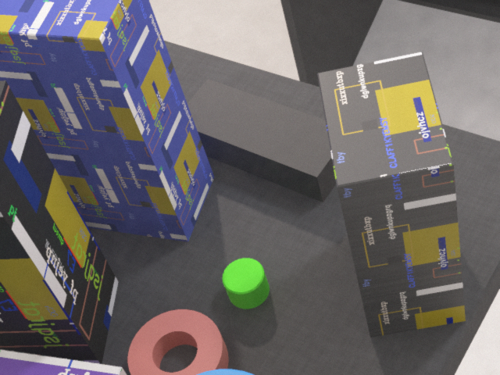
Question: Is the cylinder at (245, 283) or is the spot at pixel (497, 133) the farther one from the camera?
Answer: the spot at pixel (497, 133)

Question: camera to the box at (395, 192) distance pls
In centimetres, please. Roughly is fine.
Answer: around 57 centimeters

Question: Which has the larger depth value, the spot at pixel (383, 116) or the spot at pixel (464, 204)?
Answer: the spot at pixel (464, 204)

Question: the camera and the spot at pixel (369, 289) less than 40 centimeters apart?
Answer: no

